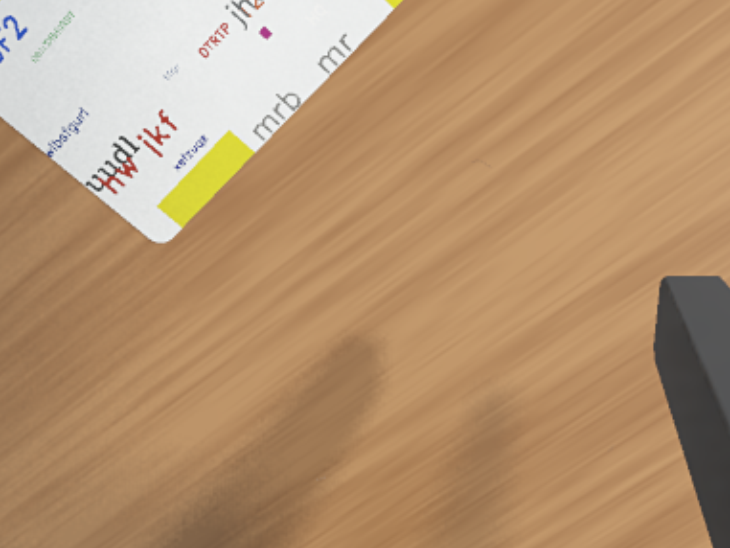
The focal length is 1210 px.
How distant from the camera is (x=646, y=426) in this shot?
0.253 metres

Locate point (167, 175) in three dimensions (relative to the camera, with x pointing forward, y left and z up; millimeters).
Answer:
(233, 38, 19)

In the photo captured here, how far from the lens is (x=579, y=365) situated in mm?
247

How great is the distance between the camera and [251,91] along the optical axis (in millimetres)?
225

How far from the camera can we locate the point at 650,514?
26.3 centimetres

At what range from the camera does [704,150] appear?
0.741 ft

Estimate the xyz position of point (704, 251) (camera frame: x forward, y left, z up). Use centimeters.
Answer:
(23.5, -6.6, 0.4)

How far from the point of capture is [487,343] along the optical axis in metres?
0.246

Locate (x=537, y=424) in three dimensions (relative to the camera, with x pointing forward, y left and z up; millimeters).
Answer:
(254, -36, -32)

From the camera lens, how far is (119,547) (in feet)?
0.897

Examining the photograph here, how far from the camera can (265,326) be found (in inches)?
9.73

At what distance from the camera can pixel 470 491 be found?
0.262 m
